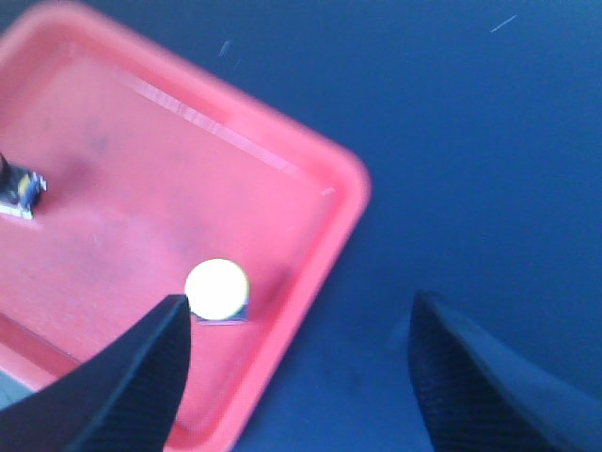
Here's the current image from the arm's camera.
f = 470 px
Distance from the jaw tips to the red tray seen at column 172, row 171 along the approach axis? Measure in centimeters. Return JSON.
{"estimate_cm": 28}
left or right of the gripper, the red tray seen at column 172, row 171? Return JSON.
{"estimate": "left"}
